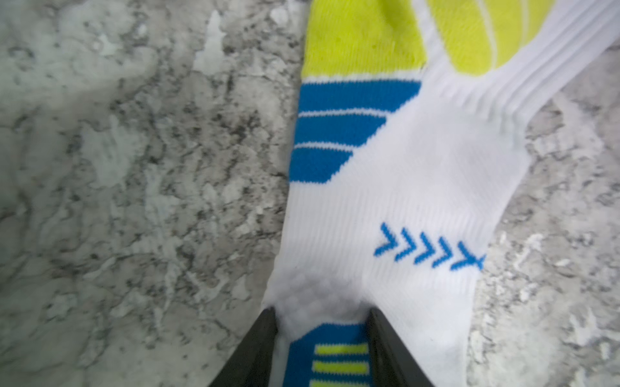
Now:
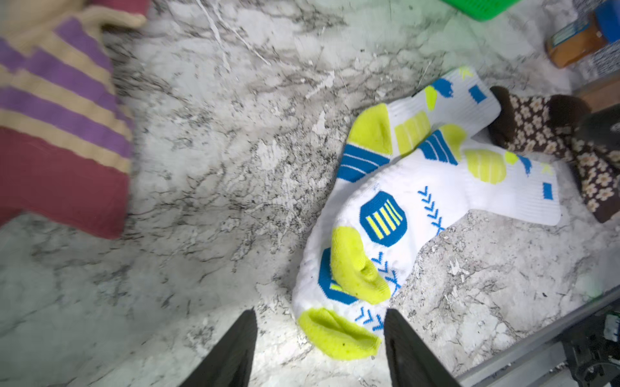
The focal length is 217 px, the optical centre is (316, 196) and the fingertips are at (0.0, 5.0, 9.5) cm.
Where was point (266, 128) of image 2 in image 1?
[91, 93]
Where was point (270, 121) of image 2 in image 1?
[96, 74]
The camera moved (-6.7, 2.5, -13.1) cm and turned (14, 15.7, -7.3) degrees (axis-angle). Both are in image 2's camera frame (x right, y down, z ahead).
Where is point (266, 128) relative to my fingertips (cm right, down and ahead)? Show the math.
Match in image 1: (91, 93)
Lens distortion: small
Corrected for the turn = (91, 93) rotated by (-14, -15.7, 7.3) degrees = (-20, 87)
Parallax in x = -20 - 266 = -286 px
Pixels from centre = -20 - 316 = -336 px
Depth = (focal length * move right - pixels from centre * move ahead) / parallax = (217 * (-6.7) - (-336) * (-13.1)) / (-286) = (-1453.9 - 4401.6) / (-286) = -5855.5 / (-286) = 20.5 cm
Right of the camera: about -4.8 cm
Down from the camera: about -6.1 cm
From the fingertips = (right, down, depth) - fingertips = (-4.8, -6.1, 20.5) - (0.0, 5.0, 9.5) = (-4.8, -11.1, 11.0) cm
Would the fingertips close on that exact spot? no
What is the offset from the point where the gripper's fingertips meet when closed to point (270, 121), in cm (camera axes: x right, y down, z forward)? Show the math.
Match in image 1: (96, 74)
Lens distortion: small
Corrected for the turn = (96, 74) rotated by (-14, -15.7, 7.3) degrees = (-1, 69)
Parallax in x = -1 - 270 = -271 px
Pixels from centre = -1 - 316 = -317 px
Depth = (focal length * move right - pixels from centre * move ahead) / parallax = (217 * (-6.7) - (-317) * (-13.1)) / (-271) = (-1453.9 - 4152.7) / (-271) = -5606.6 / (-271) = 20.7 cm
Right of the camera: about -4.5 cm
Down from the camera: about -6.7 cm
From the fingertips = (right, down, depth) - fingertips = (-4.5, -6.7, 20.7) - (0.0, 5.0, 9.5) = (-4.5, -11.7, 11.2) cm
Would the fingertips close on that exact spot? no
